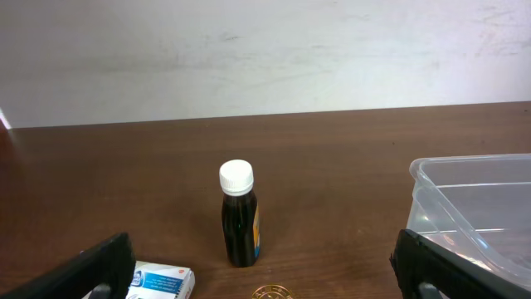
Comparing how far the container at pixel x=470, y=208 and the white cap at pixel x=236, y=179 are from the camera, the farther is the container.
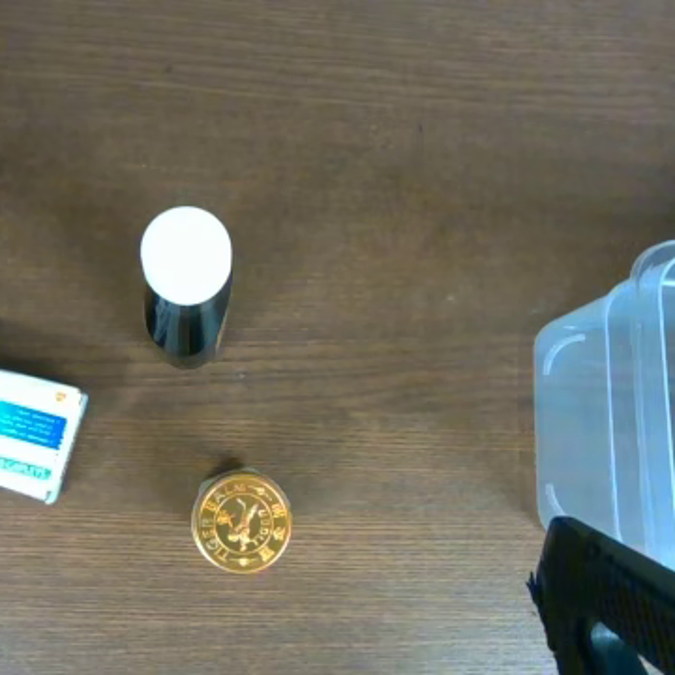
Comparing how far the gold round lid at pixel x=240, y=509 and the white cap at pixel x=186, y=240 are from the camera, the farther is the gold round lid.
